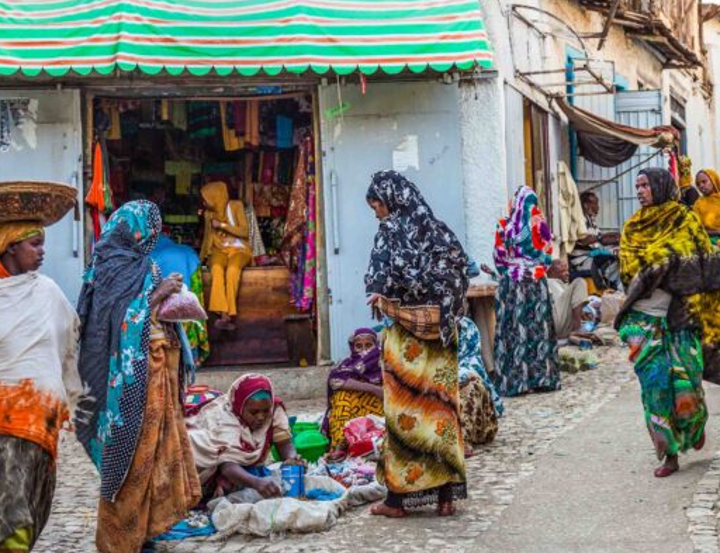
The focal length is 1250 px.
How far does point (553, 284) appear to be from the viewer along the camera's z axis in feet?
43.7

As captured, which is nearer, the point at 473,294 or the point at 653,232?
the point at 653,232

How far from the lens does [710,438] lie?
304 inches

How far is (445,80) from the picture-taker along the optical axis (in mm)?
10958

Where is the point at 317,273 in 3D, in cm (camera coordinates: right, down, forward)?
(-38, -2, 1107)

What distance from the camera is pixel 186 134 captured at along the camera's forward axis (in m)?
12.6

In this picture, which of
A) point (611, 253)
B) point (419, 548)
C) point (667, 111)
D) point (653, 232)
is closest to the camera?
point (419, 548)

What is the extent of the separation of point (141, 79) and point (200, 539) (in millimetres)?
5525

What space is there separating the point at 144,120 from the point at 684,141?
39.8ft

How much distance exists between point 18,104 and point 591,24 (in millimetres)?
8090

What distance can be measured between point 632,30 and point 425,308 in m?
11.8

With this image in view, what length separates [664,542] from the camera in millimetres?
5505

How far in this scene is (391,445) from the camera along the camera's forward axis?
618cm

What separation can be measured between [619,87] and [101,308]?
1252 cm

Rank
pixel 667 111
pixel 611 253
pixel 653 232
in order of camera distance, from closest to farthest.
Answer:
pixel 653 232
pixel 611 253
pixel 667 111

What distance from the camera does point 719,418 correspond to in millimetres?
8359

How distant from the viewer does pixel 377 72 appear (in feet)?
35.3

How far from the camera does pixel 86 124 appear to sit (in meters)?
10.7

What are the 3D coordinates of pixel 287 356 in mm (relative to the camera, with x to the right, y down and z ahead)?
(-676, 748, 11629)

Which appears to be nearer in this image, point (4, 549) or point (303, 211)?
point (4, 549)

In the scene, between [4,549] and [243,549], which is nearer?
[4,549]

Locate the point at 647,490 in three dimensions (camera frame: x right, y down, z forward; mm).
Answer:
(1502, 1117, 6524)

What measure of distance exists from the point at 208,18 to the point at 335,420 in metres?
3.92
